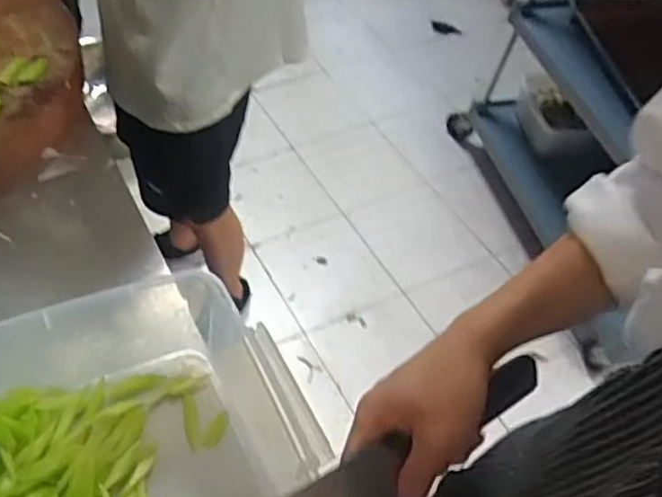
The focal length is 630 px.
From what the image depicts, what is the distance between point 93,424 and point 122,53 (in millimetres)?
611

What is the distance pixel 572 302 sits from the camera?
46.5 centimetres

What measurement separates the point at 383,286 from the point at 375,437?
132.3 cm

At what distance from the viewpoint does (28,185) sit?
82.1cm

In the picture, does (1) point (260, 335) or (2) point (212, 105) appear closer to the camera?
(1) point (260, 335)

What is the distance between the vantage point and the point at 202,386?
0.691 meters

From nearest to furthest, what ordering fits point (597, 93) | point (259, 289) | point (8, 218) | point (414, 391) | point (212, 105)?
point (414, 391), point (8, 218), point (212, 105), point (259, 289), point (597, 93)

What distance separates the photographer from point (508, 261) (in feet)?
6.409

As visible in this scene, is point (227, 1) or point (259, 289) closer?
point (227, 1)

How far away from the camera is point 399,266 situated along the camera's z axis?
72.44 inches

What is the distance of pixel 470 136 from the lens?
7.041 feet

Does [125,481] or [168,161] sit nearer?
[125,481]

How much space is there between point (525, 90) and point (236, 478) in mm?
1700

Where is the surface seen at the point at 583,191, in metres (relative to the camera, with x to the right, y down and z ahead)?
(0.178, -0.043, 0.509)

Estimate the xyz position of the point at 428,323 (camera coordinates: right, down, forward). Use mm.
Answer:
(235, 190, 1740)

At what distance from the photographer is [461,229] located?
1.989 metres

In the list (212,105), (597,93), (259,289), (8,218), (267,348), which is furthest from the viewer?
(597,93)

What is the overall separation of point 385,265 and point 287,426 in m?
1.294

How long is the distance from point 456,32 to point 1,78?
87.00 inches

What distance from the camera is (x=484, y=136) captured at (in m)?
2.171

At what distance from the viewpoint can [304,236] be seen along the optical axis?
181.5 cm

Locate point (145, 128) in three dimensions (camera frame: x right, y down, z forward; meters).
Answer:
(-0.317, -0.206, 1.038)
